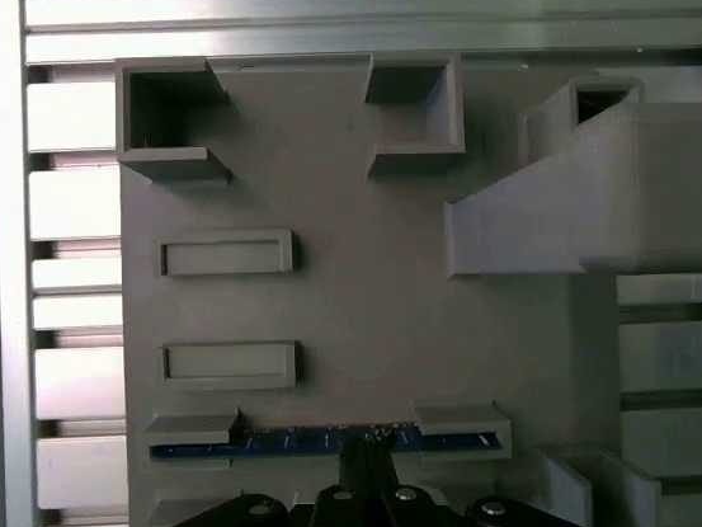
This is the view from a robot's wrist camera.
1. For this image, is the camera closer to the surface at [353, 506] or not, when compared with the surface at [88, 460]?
Yes.
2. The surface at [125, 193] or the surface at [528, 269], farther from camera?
My answer is the surface at [125, 193].
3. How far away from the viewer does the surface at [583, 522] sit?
193 millimeters or so.
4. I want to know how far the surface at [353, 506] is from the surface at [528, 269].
Estimated: 73 millimeters.
